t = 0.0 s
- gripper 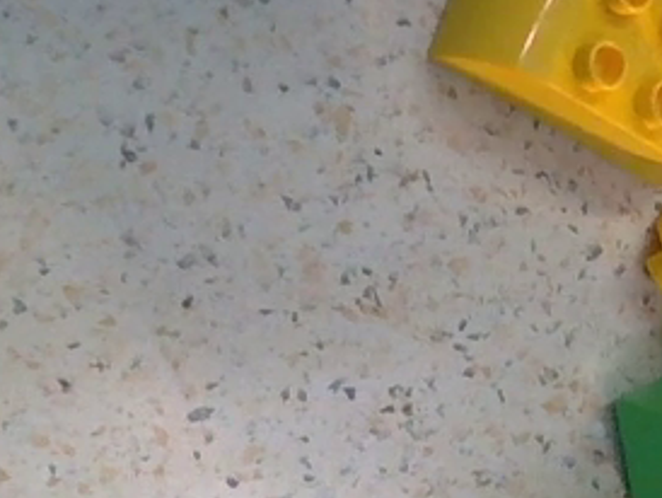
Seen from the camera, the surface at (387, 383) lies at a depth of 18.4 cm.
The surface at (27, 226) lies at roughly 15.3 cm from the camera.
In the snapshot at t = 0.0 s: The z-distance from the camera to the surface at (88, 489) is 16.1 cm.
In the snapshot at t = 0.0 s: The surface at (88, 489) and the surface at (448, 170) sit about 8.9 cm from each other.
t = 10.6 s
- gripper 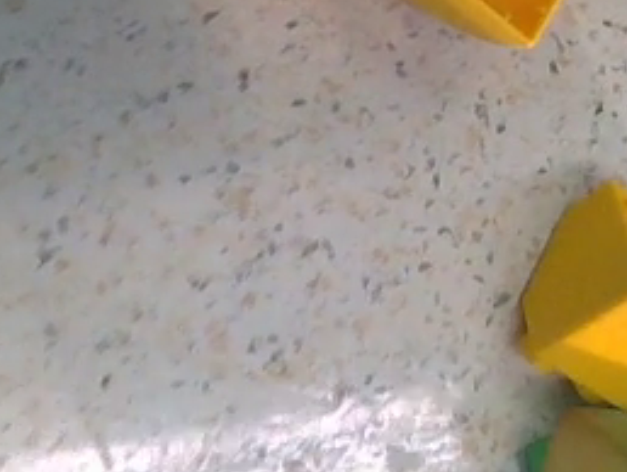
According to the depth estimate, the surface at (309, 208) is 19.8 cm from the camera.
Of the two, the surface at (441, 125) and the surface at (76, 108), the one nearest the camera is the surface at (76, 108).
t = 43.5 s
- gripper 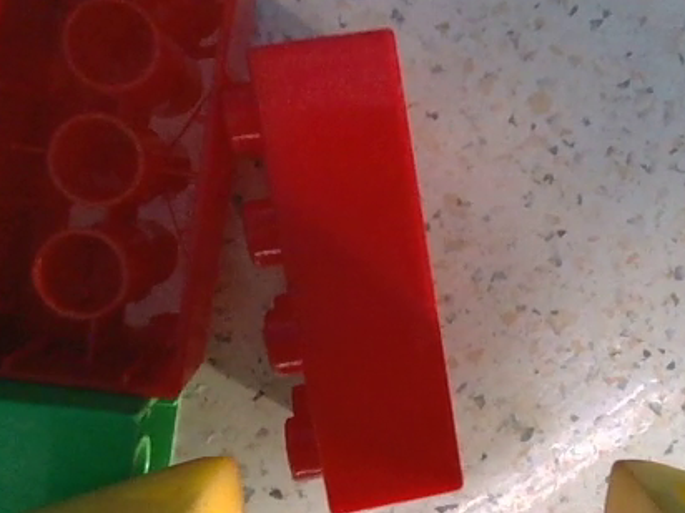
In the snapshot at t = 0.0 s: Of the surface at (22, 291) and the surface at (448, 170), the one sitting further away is the surface at (448, 170).
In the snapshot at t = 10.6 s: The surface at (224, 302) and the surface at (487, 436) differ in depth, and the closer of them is the surface at (224, 302).
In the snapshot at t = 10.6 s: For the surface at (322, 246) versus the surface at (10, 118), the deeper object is the surface at (322, 246).
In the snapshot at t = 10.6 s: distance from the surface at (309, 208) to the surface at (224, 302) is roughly 2.6 cm
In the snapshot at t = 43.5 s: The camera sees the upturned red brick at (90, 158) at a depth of 9.3 cm.
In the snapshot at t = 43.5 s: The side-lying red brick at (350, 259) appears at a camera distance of 8.5 cm.
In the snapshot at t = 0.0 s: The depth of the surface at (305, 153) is 17.3 cm.
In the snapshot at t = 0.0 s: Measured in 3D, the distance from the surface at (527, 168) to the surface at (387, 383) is 5.3 cm.
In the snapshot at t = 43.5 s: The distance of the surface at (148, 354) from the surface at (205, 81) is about 4.2 cm.
